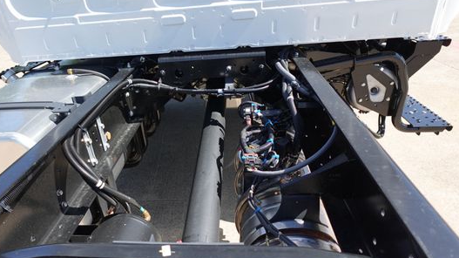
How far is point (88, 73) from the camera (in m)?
1.51
